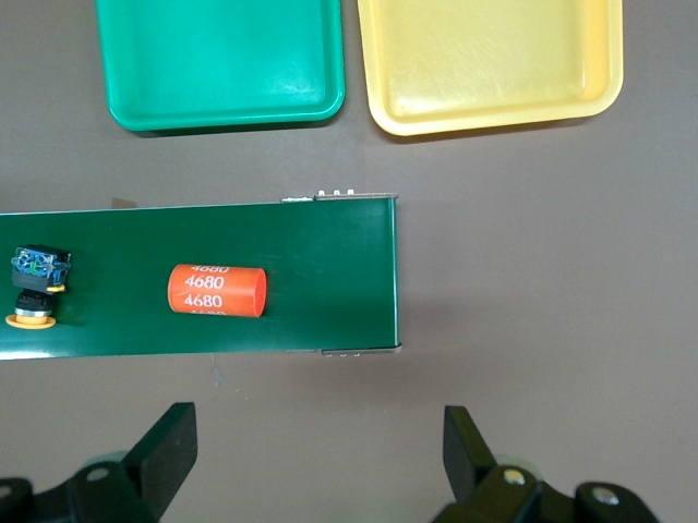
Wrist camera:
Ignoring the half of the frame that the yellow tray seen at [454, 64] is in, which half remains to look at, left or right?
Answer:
left
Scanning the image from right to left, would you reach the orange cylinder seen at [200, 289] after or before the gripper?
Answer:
after
